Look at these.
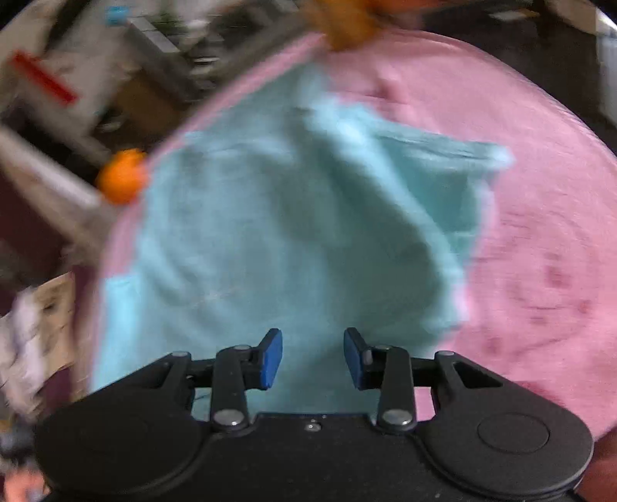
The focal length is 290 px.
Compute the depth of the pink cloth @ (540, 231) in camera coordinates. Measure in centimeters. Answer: 13.4 cm.
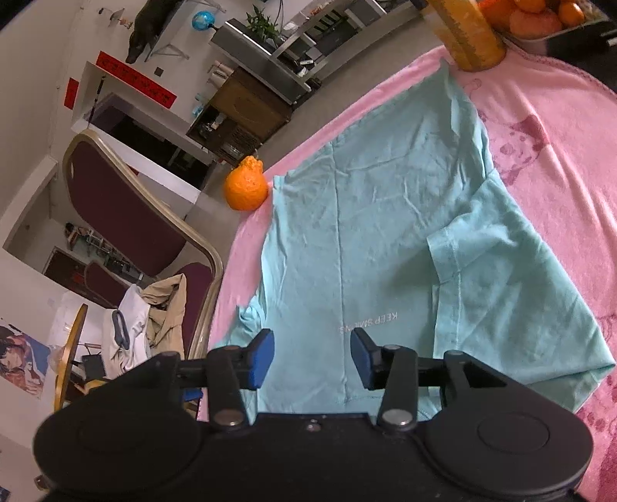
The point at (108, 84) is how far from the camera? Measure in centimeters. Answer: 210.6 cm.
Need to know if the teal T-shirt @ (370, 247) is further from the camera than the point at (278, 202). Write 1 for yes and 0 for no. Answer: 0
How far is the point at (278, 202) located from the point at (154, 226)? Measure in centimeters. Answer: 34.1 cm.
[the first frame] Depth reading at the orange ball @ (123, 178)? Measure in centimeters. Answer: 46.3 cm.
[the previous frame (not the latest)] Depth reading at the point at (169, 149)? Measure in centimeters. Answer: 48.1 cm.
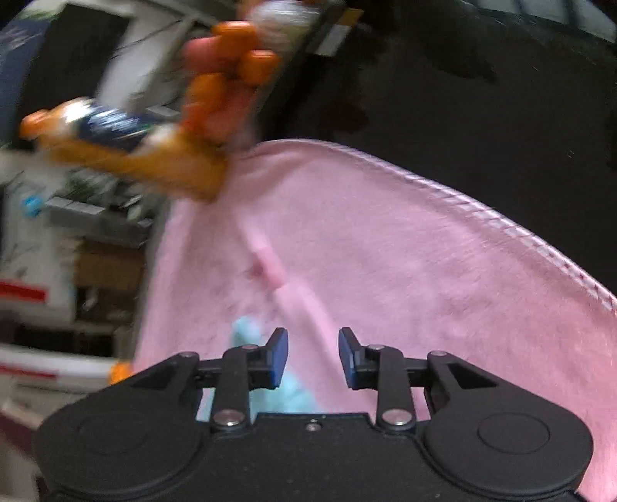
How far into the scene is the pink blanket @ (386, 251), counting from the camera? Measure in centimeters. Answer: 17.9 cm.
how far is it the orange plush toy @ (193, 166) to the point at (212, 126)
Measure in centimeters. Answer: 5.6 cm.
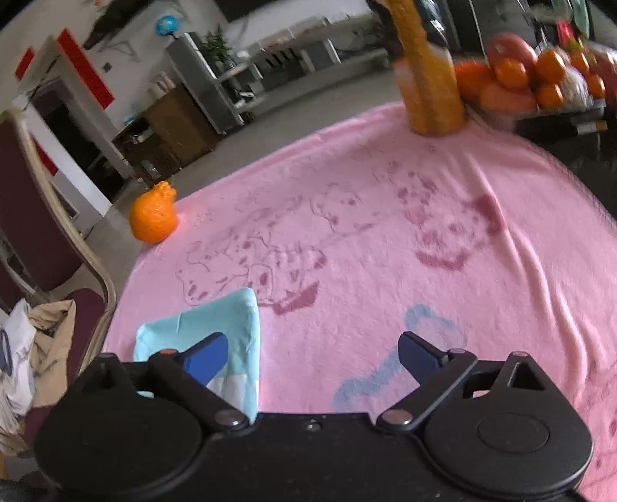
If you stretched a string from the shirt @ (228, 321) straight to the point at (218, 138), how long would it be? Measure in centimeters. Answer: 226.0 cm.
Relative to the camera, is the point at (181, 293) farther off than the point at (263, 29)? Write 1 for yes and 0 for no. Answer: 0
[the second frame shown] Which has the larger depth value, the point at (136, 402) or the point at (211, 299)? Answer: The point at (211, 299).
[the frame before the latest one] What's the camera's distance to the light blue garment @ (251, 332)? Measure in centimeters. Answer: 25.8 cm.
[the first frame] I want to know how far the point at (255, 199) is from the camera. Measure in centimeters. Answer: 26.4 cm.
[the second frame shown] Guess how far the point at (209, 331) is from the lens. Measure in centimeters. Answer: 52.4 cm.
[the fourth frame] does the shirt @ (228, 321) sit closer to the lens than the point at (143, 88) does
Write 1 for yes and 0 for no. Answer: 1
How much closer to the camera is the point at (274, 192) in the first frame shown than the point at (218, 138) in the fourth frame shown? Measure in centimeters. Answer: 185.4 cm.
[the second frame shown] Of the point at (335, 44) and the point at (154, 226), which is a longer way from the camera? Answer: The point at (335, 44).
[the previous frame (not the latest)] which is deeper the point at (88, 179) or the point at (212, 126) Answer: The point at (88, 179).
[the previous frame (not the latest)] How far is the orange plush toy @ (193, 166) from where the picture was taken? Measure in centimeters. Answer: 31.4 cm.
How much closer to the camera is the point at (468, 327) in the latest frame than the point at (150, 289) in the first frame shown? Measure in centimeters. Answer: 10.9 cm.
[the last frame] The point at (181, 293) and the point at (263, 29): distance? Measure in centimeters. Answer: 220.5 cm.
